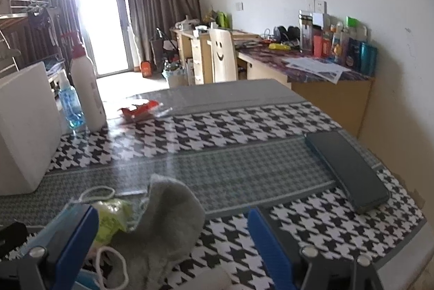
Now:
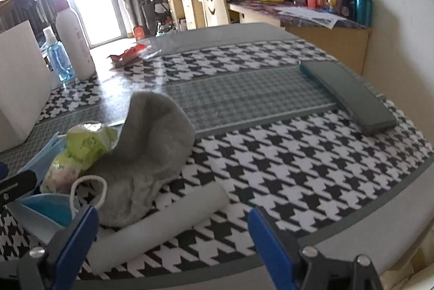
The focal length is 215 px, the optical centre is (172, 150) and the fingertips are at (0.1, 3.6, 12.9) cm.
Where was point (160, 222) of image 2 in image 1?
out of view
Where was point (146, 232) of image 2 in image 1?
out of view
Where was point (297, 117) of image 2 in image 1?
[297, 199]
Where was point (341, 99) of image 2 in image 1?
[339, 177]
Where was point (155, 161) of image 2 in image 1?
[169, 244]
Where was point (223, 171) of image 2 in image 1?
[228, 254]
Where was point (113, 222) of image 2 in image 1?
out of view
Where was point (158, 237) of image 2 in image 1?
out of view
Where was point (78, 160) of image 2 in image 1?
[99, 240]
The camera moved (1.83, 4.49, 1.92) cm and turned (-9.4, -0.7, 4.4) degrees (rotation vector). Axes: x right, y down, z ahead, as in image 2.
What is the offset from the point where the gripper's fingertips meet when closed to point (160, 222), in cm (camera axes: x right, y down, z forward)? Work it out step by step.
Same point in image 1: out of view, so can't triangulate
Depth ≈ 13.7 cm
Right of the camera ≈ -0.8 cm
Down from the camera ≈ 4.8 cm
From the fingertips = (right, down, depth) − fingertips = (-0.8, 4.8, 13.7) − (0.1, 3.6, 12.9) = (-0.9, 1.2, 0.8) cm
Is that point where the fingertips would close? maybe
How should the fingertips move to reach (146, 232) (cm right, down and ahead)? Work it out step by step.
Same point in image 1: out of view, so can't triangulate
Depth ≈ 13.3 cm
Right of the camera ≈ -1.7 cm
Down from the camera ≈ 5.4 cm
From the fingertips = (right, down, depth) − fingertips = (-1.7, 5.4, 13.3) − (0.1, 3.6, 12.9) = (-1.8, 1.8, 0.4) cm
Is that point where the fingertips would close? no
